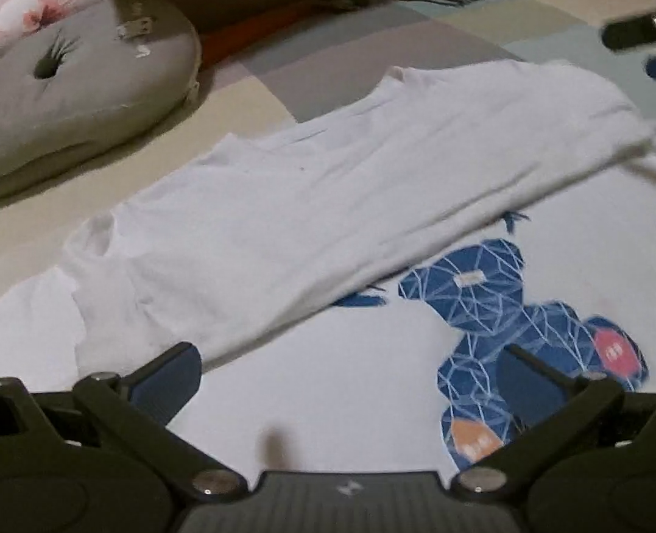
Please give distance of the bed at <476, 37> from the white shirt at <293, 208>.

About 33.1 cm

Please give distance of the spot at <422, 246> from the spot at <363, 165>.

About 8.9 cm

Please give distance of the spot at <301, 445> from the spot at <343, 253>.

About 10.8 cm

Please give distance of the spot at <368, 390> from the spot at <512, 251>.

About 10.9 cm

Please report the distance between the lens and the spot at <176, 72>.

About 41.0 cm

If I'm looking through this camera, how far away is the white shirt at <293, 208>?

About 29.0 cm

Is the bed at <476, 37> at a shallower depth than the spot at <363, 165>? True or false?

False

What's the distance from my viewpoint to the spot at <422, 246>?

About 24.3 cm

